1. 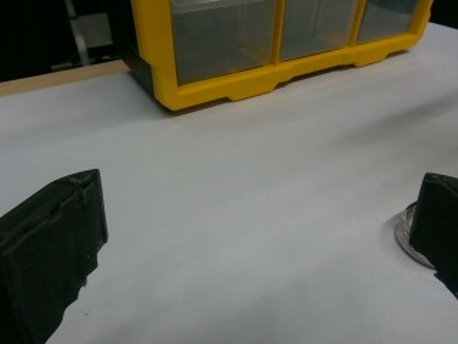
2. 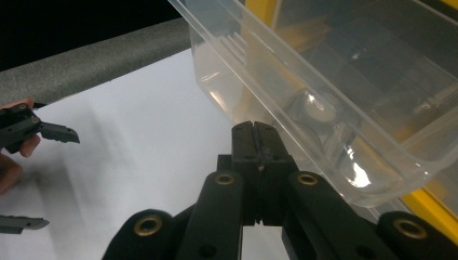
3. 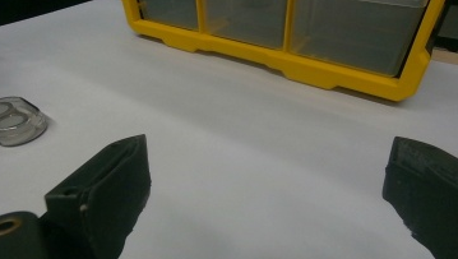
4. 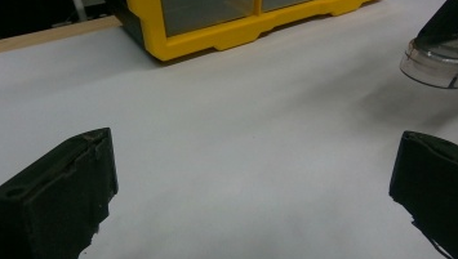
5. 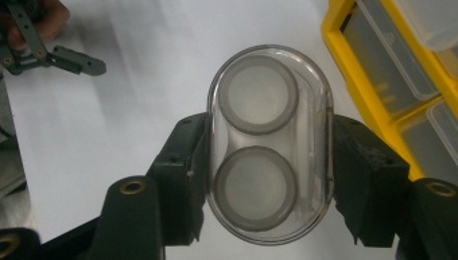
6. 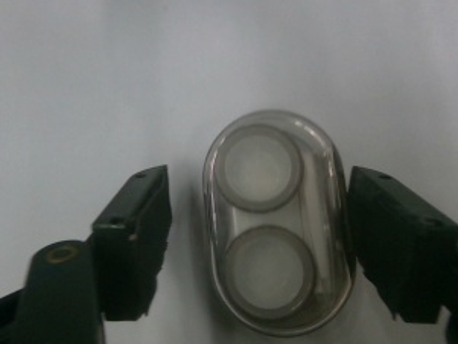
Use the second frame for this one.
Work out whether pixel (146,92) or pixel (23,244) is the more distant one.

pixel (146,92)

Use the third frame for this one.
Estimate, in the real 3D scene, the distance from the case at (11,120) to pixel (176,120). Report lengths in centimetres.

14.0 centimeters

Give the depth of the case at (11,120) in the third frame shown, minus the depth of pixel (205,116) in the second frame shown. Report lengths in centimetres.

-16.1 centimeters

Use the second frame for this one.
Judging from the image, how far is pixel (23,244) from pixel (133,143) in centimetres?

18.2 centimeters

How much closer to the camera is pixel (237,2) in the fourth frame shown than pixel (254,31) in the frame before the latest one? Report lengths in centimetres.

5.2 centimeters

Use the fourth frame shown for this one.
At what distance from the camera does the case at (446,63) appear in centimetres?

15.7 centimeters

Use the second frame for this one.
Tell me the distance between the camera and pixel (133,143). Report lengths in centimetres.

37.3 centimeters

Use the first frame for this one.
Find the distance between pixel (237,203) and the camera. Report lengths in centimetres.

21.0 centimeters

